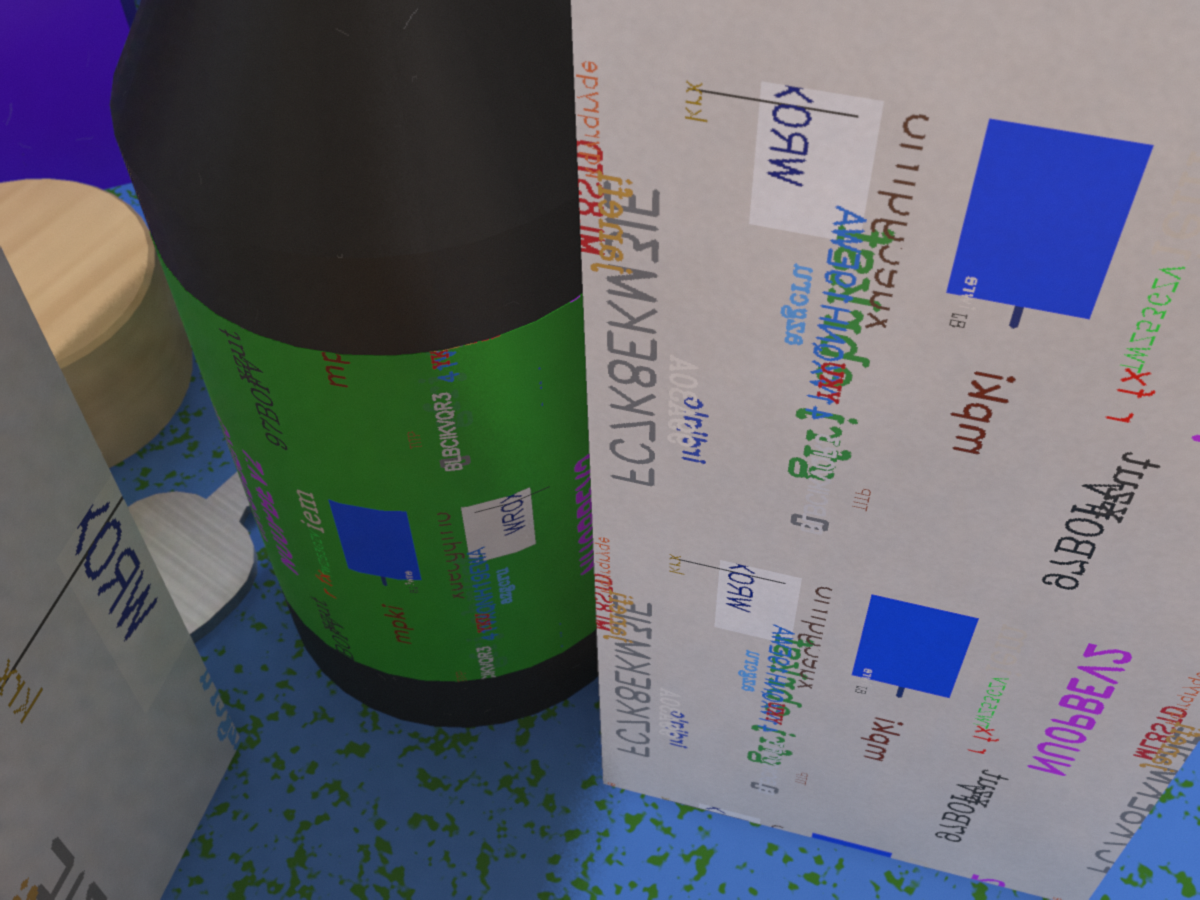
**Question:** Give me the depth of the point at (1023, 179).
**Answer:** 11 cm

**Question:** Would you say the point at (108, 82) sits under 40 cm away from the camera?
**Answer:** Yes

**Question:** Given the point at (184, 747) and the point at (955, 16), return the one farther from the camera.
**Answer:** The point at (184, 747)

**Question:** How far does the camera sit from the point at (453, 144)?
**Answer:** 14 cm

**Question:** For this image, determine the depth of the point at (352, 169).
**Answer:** 14 cm

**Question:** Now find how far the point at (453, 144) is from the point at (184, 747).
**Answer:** 10 cm

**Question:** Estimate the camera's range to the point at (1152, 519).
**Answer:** 13 cm

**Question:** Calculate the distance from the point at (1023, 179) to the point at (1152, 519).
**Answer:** 4 cm

